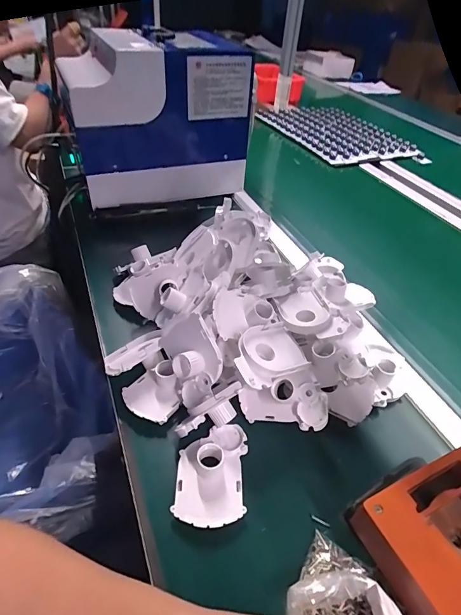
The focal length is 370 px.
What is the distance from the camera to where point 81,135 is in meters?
0.638

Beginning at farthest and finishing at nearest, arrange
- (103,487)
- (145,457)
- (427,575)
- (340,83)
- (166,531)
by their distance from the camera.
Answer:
(340,83) > (103,487) > (145,457) > (166,531) > (427,575)

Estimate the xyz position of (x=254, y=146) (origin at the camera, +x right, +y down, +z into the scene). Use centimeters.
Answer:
(8.8, -58.1, 134.8)

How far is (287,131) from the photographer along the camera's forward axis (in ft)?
3.659

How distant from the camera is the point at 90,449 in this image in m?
0.543

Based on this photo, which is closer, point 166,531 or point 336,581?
point 336,581

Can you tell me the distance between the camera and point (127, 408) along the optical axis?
0.431 m

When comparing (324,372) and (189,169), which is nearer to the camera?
(324,372)

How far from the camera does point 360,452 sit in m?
0.412

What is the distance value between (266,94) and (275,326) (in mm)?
1140

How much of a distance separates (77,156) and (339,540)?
0.831 metres

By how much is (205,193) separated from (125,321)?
0.370 meters

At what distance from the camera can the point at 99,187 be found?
27.31 inches

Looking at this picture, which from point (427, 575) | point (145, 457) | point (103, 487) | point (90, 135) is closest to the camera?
point (427, 575)

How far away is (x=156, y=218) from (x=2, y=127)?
1.290 feet

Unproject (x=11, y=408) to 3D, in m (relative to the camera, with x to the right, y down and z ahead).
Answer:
(-0.484, 0.223, 0.826)

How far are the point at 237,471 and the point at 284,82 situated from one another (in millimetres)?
1237

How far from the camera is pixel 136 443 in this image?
417 mm

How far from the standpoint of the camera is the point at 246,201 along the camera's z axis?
852 millimetres

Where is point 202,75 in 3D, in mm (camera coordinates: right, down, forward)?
(-45, -373, 599)

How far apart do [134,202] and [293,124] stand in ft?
2.150

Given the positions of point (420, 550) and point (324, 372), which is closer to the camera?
point (420, 550)

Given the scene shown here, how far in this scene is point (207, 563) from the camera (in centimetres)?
33.1
